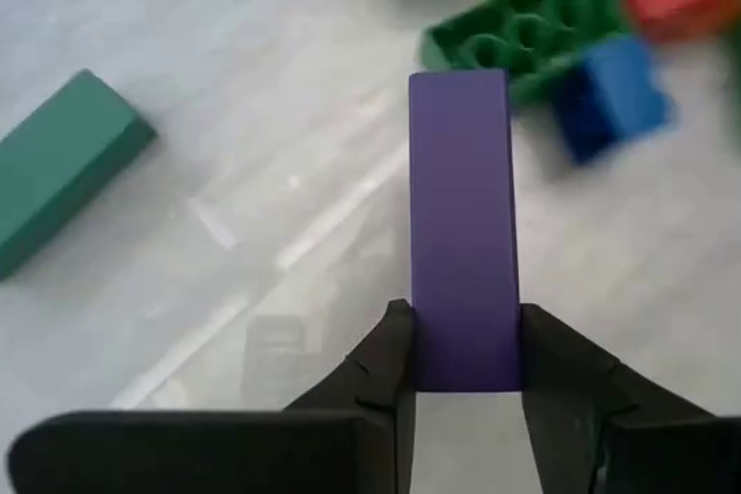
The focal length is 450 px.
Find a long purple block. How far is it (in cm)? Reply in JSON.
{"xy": [465, 266], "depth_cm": 9.4}
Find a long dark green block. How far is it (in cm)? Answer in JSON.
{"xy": [41, 173], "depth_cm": 13.7}
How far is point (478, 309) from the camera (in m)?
0.093
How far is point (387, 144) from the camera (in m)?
0.162
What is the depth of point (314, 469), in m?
0.036
